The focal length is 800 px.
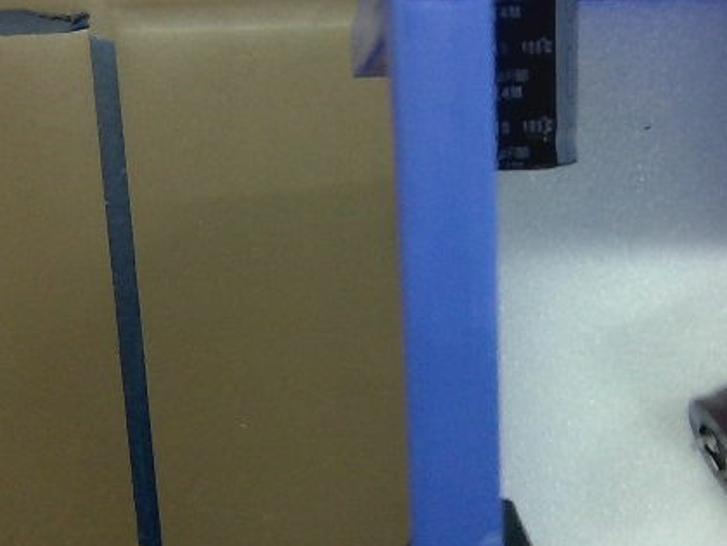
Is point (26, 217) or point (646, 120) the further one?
point (26, 217)

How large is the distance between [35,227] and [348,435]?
0.497 ft

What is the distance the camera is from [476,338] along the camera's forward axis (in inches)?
3.67

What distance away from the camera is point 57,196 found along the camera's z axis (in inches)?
12.84

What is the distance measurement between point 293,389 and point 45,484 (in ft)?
0.377

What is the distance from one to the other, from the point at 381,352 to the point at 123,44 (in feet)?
0.520

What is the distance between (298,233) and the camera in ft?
1.049

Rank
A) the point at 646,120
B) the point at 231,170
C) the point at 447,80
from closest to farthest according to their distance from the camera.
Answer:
the point at 447,80, the point at 646,120, the point at 231,170

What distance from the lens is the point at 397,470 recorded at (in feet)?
1.086

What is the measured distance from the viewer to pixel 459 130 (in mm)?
88

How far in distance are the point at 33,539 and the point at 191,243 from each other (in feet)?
0.489

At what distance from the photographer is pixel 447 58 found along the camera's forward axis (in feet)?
0.286

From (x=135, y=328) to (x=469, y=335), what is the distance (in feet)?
0.869

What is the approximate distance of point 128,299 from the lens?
33.4cm

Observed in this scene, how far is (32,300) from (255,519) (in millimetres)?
128

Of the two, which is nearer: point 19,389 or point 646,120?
point 646,120

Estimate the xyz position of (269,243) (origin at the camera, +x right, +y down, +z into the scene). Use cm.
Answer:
(-3.7, -1.2, 32.1)

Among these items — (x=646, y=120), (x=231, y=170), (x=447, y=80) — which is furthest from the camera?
(x=231, y=170)

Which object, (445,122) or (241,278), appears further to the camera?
(241,278)

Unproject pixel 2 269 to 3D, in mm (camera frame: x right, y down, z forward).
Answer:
(-146, -1, 332)

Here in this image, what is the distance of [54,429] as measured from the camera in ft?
1.121

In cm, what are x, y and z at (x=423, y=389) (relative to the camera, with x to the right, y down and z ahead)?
(0.7, 1.4, 9.5)

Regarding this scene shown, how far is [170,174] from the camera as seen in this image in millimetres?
321
